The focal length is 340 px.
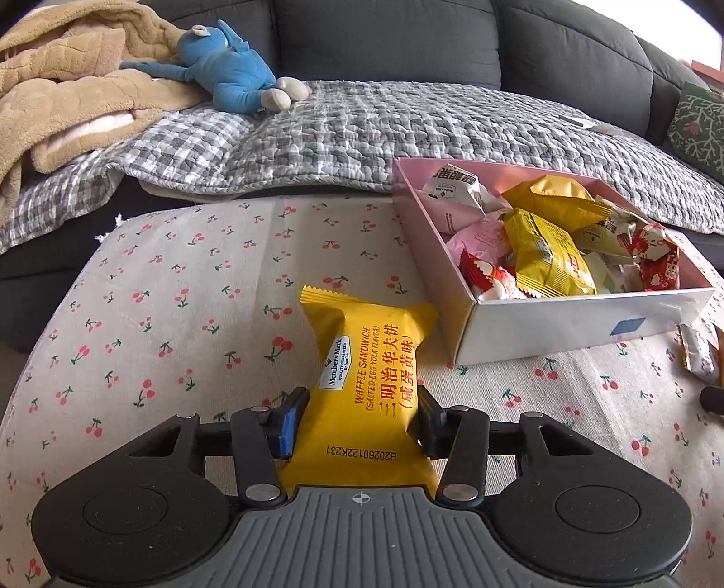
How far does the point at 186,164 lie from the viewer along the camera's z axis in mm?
322

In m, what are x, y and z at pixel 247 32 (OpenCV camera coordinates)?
(-0.279, -0.681, 0.572)

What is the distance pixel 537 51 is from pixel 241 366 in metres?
0.997

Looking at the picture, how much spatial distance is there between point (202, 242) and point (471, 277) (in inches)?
9.01

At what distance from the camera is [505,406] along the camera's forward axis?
165mm

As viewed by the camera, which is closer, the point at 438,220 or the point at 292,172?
the point at 438,220

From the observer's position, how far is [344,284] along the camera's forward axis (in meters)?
0.234

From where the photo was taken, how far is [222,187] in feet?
1.037

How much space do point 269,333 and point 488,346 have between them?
126 millimetres

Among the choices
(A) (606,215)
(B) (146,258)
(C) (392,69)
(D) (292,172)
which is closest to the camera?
(A) (606,215)

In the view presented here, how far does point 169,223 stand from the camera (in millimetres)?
291

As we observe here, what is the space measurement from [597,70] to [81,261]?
49.61 inches

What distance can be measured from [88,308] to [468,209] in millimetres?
310

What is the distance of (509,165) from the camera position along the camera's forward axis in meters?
0.294

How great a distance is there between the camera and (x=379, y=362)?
12.8 cm

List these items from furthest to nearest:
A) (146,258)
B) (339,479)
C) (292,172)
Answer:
(292,172), (146,258), (339,479)

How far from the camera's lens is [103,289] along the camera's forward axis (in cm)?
22.6

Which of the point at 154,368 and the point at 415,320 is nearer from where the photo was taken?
the point at 415,320

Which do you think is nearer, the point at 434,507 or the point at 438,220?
the point at 434,507

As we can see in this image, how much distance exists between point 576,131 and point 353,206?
0.354 meters

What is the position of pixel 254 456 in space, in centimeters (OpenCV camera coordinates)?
(-2.6, 3.5, 7.4)

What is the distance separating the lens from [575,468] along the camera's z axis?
6.0 centimetres

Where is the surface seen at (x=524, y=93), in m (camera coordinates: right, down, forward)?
(0.437, -0.592, 0.693)
